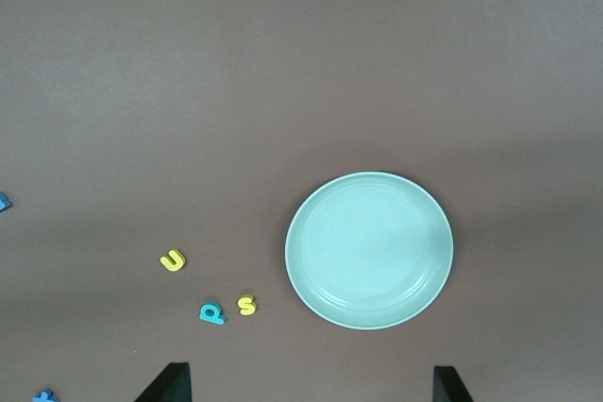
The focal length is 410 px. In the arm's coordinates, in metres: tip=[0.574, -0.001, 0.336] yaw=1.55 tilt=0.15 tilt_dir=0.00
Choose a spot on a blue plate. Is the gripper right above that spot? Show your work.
Blue plate: at (369, 241)
Going straight down, the gripper lands at: (329, 201)
Offset right in the image ≈ 0.047 m
Offset up in the image ≈ -0.052 m
Image right, in the arm's axes = (cos(yaw), sin(yaw)) = (cos(1.55), sin(1.55)) = (0.021, 1.000)
Image up, in the arm's axes = (-sin(yaw), cos(yaw)) = (-1.000, 0.021)
Move = offset right × image right + offset up × image up = 0.047 × (0.021, 1.000) + (-0.052) × (-1.000, 0.021) = (0.053, 0.046) m
Target = tip + move = (0.574, -0.001) + (0.053, 0.046) = (0.627, 0.045) m
Distance to move = √(0.053² + 0.046²) = 0.070 m
Lined up (within 0.02 m)? 0.070 ≥ 0.02, so no
